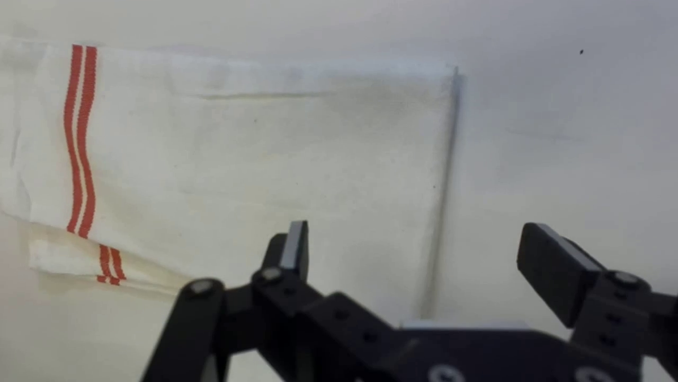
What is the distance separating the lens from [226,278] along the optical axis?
255 millimetres

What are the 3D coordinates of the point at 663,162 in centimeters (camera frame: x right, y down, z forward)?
(13.7, -1.2, 16.4)

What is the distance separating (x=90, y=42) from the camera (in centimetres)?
26.9

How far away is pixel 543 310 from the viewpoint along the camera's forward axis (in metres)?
0.19

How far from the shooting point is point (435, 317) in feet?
0.68

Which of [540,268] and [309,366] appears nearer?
[309,366]

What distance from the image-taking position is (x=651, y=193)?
0.17 m

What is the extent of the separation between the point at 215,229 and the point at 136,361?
0.14m

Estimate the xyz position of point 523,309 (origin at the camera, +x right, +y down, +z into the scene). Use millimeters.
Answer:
(90, 57, 191)

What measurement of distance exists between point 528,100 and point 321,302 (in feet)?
0.46

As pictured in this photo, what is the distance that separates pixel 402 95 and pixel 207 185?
0.446ft

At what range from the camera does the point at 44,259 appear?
320 millimetres

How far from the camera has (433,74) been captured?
0.629 ft

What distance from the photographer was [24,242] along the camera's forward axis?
1.073ft

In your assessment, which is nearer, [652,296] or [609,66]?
[652,296]

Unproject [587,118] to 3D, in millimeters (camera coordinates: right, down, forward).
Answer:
(110, -32, 171)

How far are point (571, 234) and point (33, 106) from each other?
371 millimetres

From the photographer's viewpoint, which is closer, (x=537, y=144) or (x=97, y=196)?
(x=537, y=144)

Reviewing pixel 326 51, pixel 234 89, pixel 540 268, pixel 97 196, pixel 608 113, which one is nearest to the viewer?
pixel 540 268

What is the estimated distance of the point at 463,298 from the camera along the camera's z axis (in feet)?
0.66

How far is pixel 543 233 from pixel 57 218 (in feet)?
1.11

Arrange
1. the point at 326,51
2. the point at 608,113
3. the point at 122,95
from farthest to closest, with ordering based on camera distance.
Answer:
the point at 122,95 → the point at 326,51 → the point at 608,113
